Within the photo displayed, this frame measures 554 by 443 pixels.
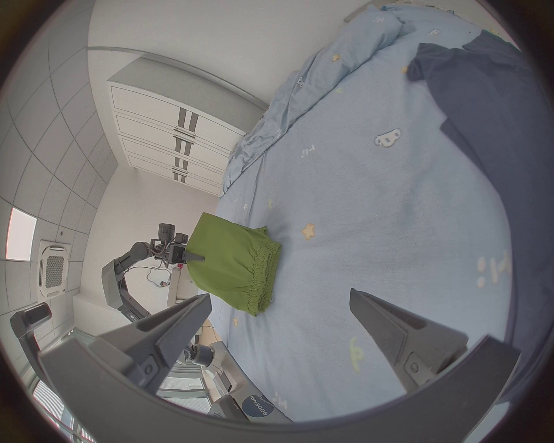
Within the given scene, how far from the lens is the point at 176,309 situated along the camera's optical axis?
0.06 meters

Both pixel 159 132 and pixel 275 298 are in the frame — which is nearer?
pixel 275 298

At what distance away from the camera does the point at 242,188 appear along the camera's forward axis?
0.84 m

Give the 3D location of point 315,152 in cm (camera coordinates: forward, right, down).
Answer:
(37.2, 10.5, -18.6)

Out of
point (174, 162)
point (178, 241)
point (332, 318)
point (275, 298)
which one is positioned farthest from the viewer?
point (174, 162)

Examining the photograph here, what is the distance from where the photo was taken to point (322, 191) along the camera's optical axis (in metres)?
0.32

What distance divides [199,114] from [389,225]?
5.031 ft

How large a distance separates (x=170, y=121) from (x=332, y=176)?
1.66 m

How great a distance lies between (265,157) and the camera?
685 millimetres

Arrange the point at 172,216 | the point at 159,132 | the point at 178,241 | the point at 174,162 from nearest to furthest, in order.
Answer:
the point at 178,241
the point at 159,132
the point at 174,162
the point at 172,216

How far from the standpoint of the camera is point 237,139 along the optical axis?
1.33 meters

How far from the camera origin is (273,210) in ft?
1.53

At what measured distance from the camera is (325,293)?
0.772ft

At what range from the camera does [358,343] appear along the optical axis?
15.9 centimetres

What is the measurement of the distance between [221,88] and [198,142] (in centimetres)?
63.9

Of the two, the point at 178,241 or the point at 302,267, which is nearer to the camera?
the point at 302,267

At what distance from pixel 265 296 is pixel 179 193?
9.503 ft

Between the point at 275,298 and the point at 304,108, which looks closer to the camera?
the point at 275,298

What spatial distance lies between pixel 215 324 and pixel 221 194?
1072 millimetres

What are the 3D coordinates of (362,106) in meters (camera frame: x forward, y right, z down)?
(0.266, 0.204, -0.272)

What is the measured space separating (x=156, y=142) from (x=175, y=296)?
2.95 meters

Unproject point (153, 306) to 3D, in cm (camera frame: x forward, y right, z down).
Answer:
(240.9, -266.2, 182.7)

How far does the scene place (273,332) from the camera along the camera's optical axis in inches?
11.90
